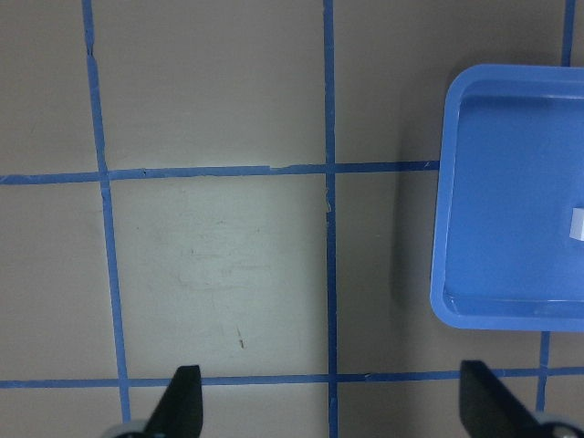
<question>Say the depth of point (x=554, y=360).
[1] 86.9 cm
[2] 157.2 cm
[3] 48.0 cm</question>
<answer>3</answer>
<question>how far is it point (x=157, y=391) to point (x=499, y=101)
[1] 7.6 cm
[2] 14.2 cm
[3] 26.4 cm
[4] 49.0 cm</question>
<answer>4</answer>
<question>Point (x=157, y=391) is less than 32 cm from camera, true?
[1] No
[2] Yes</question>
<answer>1</answer>
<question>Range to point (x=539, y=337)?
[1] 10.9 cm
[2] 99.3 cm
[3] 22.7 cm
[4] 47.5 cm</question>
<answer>4</answer>
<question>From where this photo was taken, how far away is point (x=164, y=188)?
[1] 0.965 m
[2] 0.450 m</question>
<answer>2</answer>
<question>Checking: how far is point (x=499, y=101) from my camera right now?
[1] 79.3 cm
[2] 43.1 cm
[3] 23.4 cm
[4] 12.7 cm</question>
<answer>2</answer>
